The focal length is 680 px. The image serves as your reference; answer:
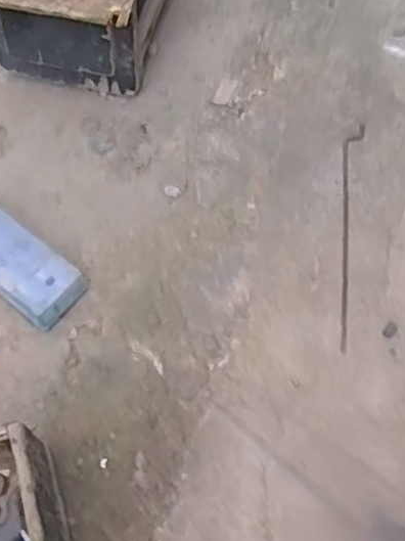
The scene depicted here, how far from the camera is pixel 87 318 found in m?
0.84

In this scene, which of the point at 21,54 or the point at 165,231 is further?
the point at 21,54

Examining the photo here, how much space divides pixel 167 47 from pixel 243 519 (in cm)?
66.7

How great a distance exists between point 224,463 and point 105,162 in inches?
17.22

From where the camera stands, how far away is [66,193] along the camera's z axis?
3.010 feet

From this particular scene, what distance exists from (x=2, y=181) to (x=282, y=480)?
547mm

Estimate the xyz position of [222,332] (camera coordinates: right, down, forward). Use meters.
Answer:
(0.022, 0.070, 0.773)

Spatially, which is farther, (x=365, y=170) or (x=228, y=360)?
(x=365, y=170)

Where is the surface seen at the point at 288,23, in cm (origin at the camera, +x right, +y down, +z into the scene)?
(12.8, -36.5, 97.7)

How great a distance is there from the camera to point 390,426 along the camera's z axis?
2.276 ft

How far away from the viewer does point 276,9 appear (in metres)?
1.00

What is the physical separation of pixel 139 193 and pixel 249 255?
0.18m

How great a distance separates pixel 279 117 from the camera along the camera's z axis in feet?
2.95

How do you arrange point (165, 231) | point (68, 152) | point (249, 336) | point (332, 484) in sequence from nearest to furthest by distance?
point (332, 484) < point (249, 336) < point (165, 231) < point (68, 152)

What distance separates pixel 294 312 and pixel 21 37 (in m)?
0.53

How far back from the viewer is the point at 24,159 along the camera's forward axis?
950mm

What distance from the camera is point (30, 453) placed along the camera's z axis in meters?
0.68

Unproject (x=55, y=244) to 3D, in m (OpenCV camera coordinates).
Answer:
(-0.190, -0.034, 0.878)

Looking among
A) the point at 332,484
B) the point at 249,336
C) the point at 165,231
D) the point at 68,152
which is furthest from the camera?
the point at 68,152

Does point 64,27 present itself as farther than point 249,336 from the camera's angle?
Yes

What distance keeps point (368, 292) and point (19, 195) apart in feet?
1.59

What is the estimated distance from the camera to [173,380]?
2.510 feet

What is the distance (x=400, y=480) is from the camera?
0.68 metres
